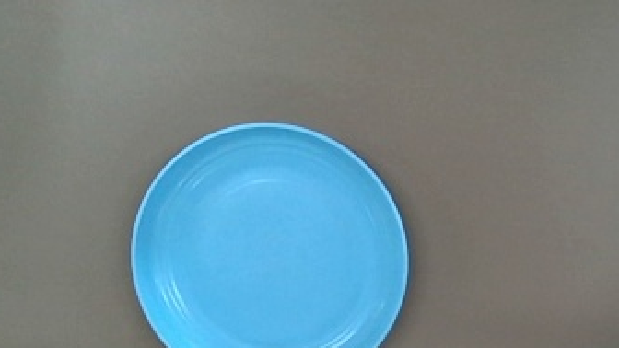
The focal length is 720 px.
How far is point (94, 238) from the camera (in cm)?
53.3
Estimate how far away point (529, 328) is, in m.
0.551
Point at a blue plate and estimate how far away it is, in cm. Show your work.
Pixel: (269, 243)
Edge pixels: (133, 258), (406, 258)
Apparent size = 406 - 133 = 273 px
Actual size ~ 20.0 cm
Depth = focal length * actual size / apparent size = 720 * 20.0 / 273 = 52.7 cm
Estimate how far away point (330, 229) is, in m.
0.531
